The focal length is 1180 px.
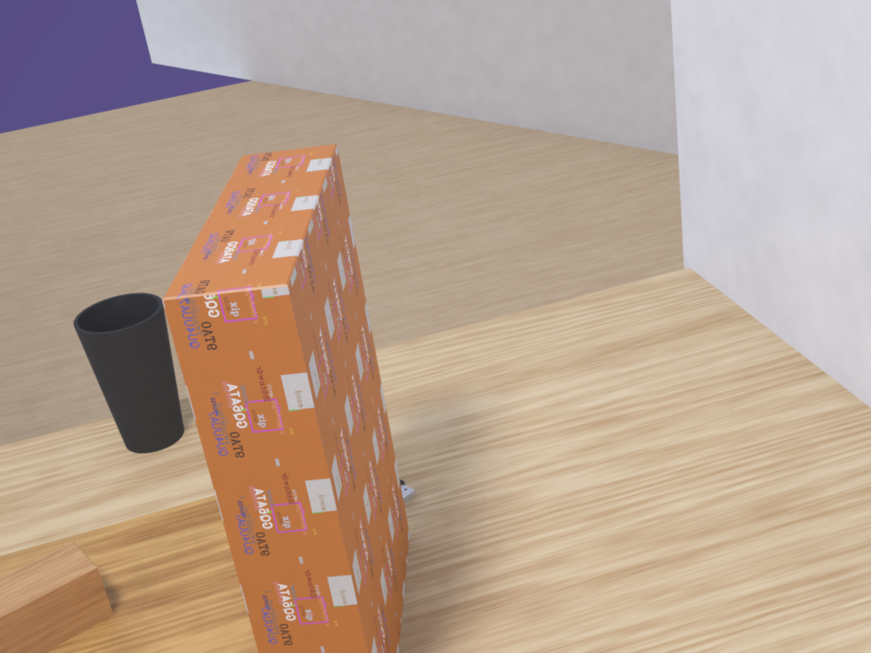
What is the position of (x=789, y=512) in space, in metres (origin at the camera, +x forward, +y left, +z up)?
(0.743, -0.222, -0.117)

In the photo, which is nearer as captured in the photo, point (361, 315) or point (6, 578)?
point (361, 315)

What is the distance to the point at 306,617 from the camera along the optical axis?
0.575 m

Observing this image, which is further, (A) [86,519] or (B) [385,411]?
(A) [86,519]

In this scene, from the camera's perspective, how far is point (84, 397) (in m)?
2.689

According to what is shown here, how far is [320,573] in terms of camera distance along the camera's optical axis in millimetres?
562

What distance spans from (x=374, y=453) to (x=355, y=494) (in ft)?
0.242

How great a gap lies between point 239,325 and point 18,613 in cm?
31.2

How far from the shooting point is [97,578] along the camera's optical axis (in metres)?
0.730

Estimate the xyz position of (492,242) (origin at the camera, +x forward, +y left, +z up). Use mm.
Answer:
(3146, -152, 223)

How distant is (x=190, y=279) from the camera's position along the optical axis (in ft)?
1.679

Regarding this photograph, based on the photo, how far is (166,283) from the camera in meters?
3.213

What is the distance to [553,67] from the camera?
376.3 cm

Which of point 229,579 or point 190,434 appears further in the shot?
point 190,434

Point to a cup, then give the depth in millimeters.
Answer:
(134, 368), 877 millimeters

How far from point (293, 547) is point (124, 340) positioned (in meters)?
0.360

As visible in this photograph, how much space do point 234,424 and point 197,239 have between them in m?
0.092

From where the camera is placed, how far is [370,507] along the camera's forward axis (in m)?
0.636
